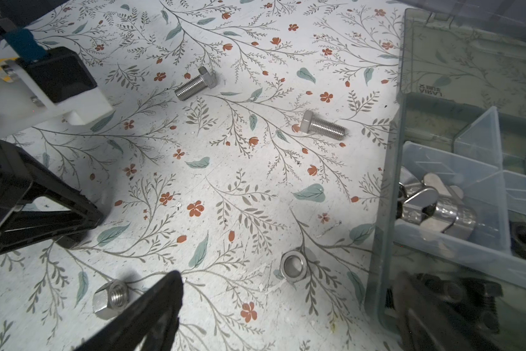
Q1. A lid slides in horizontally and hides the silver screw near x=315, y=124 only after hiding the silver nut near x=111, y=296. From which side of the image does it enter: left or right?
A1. left

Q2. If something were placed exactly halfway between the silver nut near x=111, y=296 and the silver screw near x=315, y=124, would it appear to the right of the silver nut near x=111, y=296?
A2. yes

